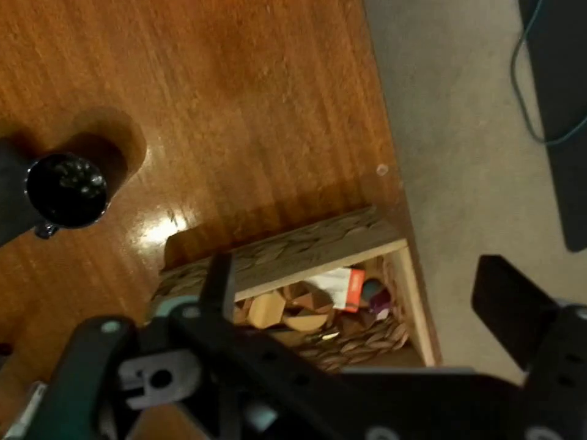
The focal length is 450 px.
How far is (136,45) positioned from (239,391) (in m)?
0.490

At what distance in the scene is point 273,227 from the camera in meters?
0.604

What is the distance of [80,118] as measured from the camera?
510mm

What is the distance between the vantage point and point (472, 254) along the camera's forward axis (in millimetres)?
1754

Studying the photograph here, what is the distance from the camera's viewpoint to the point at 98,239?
567 mm

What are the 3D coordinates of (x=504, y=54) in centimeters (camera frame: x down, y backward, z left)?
(-53.1, -147.8, -67.0)

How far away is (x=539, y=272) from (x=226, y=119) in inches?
66.69

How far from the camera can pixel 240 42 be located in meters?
0.508

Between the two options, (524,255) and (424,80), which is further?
(524,255)

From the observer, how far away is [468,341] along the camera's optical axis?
6.294ft

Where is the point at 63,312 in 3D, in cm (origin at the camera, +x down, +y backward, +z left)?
(12.7, -59.8, 31.5)

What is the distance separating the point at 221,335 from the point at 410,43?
1485 millimetres

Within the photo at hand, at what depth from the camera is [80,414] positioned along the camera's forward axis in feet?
0.259

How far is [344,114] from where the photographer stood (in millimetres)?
561

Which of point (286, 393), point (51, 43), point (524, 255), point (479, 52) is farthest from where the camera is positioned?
point (524, 255)

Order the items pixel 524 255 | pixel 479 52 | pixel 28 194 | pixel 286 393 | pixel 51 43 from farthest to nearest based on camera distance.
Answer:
pixel 524 255 → pixel 479 52 → pixel 51 43 → pixel 28 194 → pixel 286 393

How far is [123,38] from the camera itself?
48.6cm

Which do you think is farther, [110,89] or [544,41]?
[544,41]

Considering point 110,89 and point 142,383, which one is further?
point 110,89

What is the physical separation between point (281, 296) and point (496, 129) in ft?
4.109

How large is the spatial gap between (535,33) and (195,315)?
1683 millimetres

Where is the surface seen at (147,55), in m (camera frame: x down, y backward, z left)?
(-0.185, -0.497, 0.165)

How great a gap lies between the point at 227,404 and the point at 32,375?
67.1 centimetres
